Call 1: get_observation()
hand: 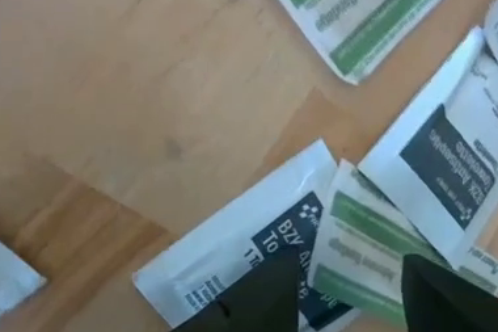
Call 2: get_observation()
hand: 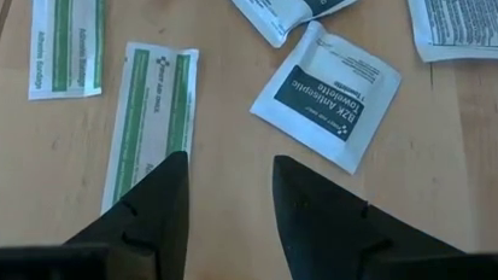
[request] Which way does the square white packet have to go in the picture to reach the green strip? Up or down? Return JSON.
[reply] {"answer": "down"}
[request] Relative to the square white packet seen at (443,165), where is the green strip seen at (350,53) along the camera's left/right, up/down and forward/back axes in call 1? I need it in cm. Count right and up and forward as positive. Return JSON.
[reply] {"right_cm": -3.0, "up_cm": 2.7, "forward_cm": -2.2}
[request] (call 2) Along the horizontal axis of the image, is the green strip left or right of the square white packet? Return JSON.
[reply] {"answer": "left"}
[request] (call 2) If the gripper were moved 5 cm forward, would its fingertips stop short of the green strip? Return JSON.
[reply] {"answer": true}
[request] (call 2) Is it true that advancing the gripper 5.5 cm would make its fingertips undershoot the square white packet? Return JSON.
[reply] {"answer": true}
